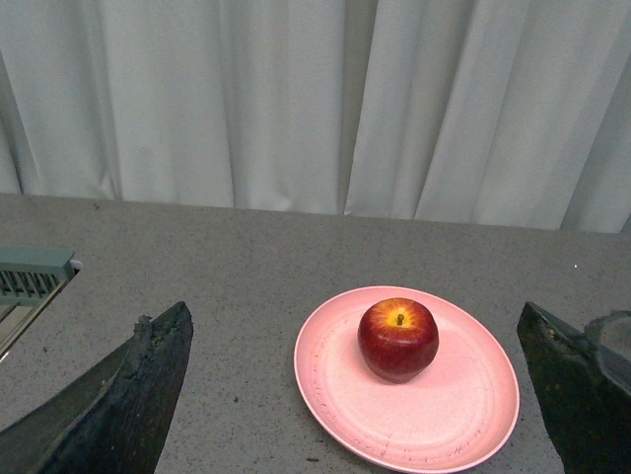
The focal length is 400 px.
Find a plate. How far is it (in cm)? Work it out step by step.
Position in the image: (446, 420)
Opposite edges: (302, 328), (510, 432)
Apparent span = sqrt((510 - 302)^2 + (432 - 328)^2) = 233 px
Real span: about 22.0 cm
Distance = focal length * real span / apparent span = 400 * 22.0 / 233 = 37.8 cm
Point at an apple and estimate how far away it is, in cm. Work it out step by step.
Position in the image: (397, 331)
Opposite edges: (375, 304), (420, 372)
Apparent span = sqrt((420 - 375)^2 + (372 - 304)^2) = 82 px
Real span: about 7.7 cm
Distance = focal length * real span / apparent span = 400 * 7.7 / 82 = 37.6 cm
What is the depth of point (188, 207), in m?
0.70
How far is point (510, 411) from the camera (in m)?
0.37
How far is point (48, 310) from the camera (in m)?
0.48
